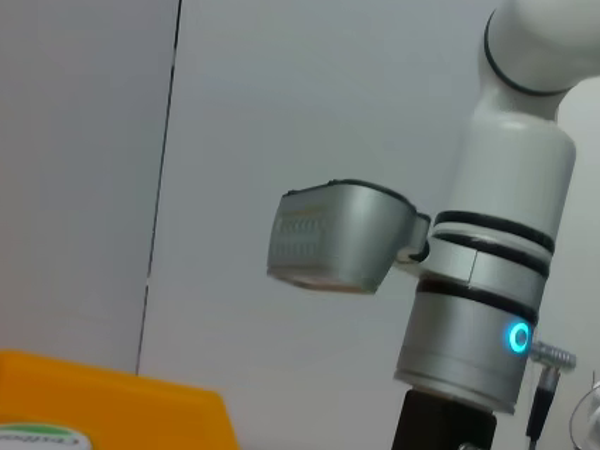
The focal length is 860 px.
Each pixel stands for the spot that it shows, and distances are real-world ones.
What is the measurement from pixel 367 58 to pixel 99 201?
0.309 meters

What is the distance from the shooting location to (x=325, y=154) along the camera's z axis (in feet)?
2.932

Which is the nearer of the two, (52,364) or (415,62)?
(52,364)

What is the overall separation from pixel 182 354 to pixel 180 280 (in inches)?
3.14

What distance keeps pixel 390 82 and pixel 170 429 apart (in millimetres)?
446

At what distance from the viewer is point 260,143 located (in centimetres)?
91.4

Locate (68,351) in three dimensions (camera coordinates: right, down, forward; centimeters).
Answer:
(-21.5, 11.8, 80.3)

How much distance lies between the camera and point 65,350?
0.799m

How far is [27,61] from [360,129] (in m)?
0.342

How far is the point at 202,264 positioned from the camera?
92.6cm

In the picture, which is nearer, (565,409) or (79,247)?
(79,247)

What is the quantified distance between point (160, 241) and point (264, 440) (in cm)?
23.9

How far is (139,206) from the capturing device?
2.989 feet

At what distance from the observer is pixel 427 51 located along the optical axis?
2.849ft

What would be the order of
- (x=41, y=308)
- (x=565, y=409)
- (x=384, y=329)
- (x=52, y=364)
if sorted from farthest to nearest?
(x=565, y=409) → (x=384, y=329) → (x=41, y=308) → (x=52, y=364)

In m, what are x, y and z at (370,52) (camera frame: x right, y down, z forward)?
(0.073, -0.179, 0.885)

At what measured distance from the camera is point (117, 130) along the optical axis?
85.1 centimetres

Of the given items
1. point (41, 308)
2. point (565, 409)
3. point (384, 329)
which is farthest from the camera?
point (565, 409)

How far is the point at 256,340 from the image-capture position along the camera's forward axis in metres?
0.903

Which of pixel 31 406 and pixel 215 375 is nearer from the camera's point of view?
pixel 31 406

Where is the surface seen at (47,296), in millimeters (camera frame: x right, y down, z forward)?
(-223, 63, 761)

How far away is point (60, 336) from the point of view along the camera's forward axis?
78.7 cm

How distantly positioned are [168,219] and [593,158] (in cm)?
182.0
